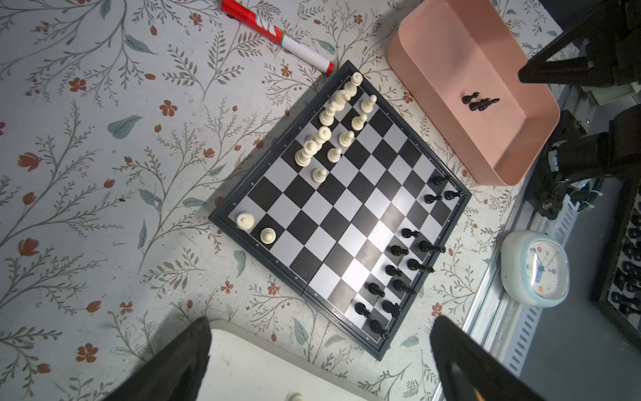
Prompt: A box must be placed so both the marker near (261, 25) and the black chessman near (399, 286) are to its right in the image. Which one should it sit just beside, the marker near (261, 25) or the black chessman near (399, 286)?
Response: The marker.

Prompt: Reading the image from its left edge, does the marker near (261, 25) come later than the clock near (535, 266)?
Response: No.

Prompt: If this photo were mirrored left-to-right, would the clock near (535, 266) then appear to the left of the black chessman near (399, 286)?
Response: Yes.

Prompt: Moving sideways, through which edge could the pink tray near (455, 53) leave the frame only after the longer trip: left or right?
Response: Left.

